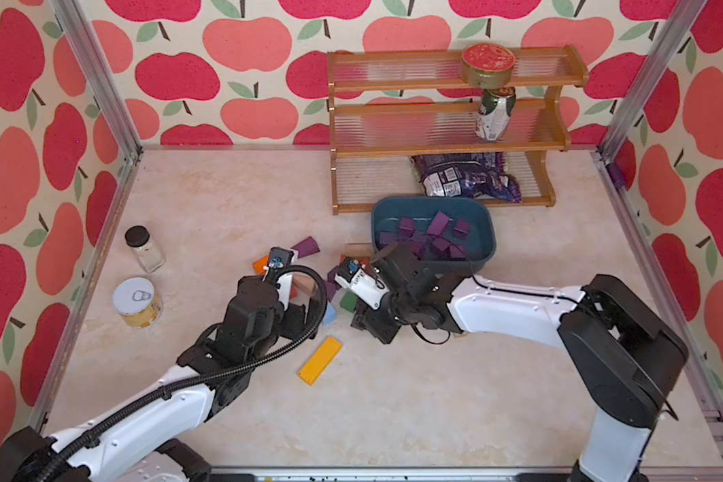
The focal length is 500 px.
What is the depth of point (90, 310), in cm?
96.8
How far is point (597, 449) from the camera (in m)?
0.611
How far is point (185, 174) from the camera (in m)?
1.182
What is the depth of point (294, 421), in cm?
83.2
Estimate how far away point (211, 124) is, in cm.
122.6
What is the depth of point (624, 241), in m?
1.065
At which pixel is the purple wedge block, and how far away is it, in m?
(307, 247), 1.037 m
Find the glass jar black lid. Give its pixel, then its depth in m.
(139, 237), 0.946 m
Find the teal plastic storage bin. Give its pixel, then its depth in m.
(449, 234), 1.064 m
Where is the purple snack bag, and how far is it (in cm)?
(440, 175), 108.5 cm
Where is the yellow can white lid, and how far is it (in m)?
(135, 299), 0.910 m
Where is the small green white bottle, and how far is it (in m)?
(496, 107), 0.962 m
